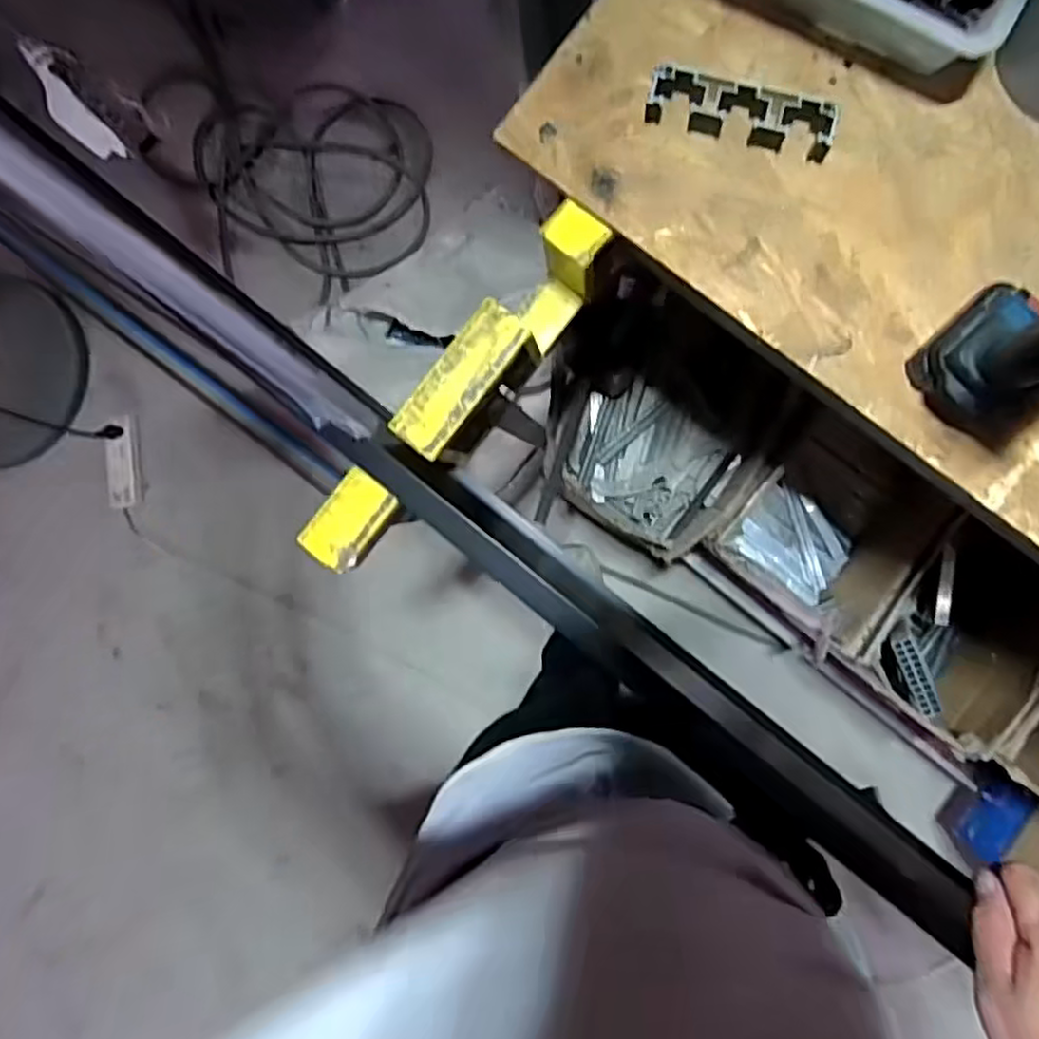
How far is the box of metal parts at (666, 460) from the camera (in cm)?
103.0
